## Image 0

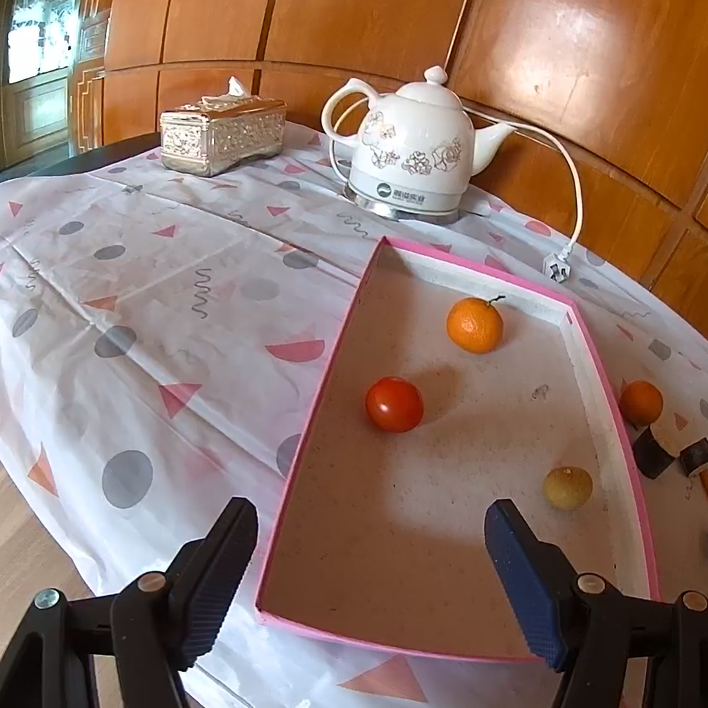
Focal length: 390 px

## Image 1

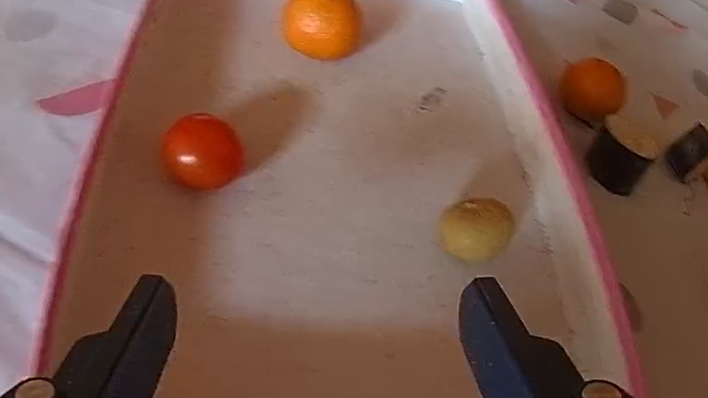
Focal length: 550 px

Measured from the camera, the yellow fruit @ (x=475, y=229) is 19.1 cm away.
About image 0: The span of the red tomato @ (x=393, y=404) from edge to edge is 3.0 cm.
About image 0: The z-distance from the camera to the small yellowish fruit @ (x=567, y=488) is 18.3 cm.
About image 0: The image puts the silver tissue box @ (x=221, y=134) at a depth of 40.6 cm.
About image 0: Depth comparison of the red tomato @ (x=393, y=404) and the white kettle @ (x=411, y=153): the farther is the white kettle.
